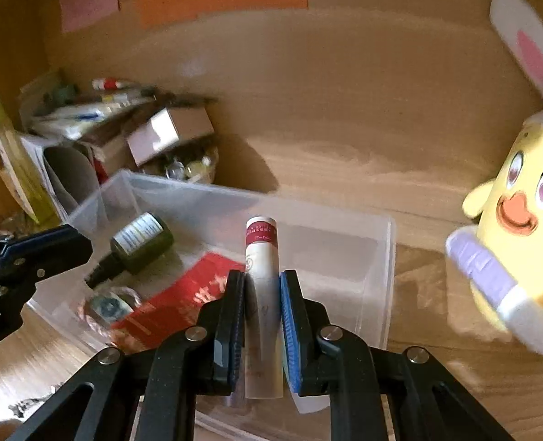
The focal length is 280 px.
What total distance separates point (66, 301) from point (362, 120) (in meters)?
0.34

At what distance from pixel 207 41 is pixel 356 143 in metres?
0.19

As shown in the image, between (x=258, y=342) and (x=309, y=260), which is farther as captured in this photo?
(x=309, y=260)

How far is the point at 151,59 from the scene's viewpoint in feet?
0.94

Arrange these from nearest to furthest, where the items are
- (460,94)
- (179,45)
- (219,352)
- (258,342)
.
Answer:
1. (219,352)
2. (258,342)
3. (460,94)
4. (179,45)

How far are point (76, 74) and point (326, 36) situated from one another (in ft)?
1.29

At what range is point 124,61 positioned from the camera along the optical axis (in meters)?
0.30

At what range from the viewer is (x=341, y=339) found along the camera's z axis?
7.6 cm

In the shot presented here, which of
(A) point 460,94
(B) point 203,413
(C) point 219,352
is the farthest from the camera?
(A) point 460,94

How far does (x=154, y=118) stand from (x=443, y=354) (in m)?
0.34

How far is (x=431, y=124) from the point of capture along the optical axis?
8.98 inches

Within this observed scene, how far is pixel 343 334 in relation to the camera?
0.08 meters

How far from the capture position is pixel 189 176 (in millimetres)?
285

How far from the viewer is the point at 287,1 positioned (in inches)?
7.89

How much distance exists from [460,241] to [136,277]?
0.29 meters

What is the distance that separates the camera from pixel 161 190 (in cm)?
25.0

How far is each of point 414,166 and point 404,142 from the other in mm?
28

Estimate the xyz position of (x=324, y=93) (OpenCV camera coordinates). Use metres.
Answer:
(0.052, -0.123, 0.252)

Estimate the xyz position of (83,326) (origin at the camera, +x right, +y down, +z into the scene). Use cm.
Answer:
(-17.2, 10.1, 20.5)

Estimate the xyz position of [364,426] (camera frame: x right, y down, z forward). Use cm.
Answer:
(2.0, 4.3, 4.5)

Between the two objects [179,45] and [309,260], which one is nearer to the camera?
[309,260]

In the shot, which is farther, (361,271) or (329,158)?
(329,158)

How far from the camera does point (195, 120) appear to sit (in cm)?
28.9
